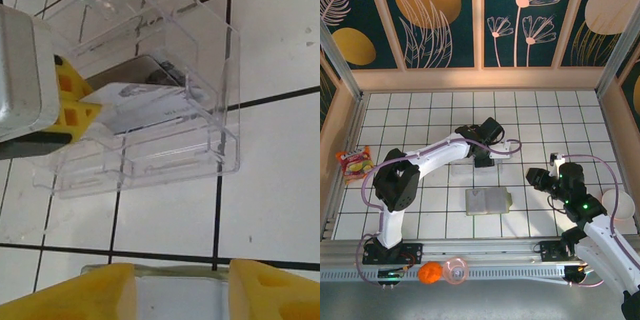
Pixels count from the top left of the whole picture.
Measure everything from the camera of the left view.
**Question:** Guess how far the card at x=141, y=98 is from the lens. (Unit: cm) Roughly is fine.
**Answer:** 25 centimetres

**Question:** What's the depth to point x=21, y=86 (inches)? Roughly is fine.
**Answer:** 5 inches

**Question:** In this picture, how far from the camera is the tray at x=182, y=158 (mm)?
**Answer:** 298 millimetres

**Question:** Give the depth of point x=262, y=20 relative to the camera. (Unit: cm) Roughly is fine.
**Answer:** 28 centimetres

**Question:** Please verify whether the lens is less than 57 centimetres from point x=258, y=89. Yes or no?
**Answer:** yes

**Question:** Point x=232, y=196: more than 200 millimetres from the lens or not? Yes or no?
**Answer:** yes

